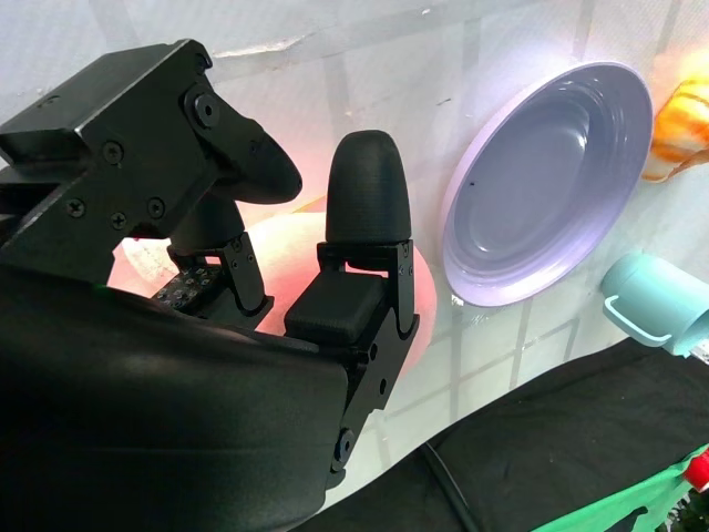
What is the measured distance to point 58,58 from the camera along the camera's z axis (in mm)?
167

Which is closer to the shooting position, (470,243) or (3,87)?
(3,87)

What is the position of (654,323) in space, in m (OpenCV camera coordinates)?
(0.298, 0.054, 0.435)

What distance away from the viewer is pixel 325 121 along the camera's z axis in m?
0.24

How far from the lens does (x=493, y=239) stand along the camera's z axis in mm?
358

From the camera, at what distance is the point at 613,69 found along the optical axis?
28.0 centimetres

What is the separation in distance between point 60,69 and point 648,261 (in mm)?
534

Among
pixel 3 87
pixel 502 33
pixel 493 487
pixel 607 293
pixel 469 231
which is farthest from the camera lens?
pixel 493 487

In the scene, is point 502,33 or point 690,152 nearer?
point 502,33

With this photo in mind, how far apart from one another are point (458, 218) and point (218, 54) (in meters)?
0.20

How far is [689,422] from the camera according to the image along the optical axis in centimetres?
90.6

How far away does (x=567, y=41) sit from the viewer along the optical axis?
0.940ft

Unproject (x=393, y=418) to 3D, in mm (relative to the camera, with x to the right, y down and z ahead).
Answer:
(38, 155, 454)

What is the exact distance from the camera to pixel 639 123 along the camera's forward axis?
318 mm

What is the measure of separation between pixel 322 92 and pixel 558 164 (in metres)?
0.21

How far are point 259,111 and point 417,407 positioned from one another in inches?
13.96

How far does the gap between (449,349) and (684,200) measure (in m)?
0.31

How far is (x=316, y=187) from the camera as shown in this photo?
257mm

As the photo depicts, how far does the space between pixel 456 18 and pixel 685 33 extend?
22.9cm

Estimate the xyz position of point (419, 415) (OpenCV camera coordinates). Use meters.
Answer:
(0.067, 0.159, 0.477)

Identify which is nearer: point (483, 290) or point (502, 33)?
point (502, 33)

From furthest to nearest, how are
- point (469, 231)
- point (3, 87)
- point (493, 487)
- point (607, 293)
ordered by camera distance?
point (493, 487)
point (607, 293)
point (469, 231)
point (3, 87)

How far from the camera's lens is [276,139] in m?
0.23
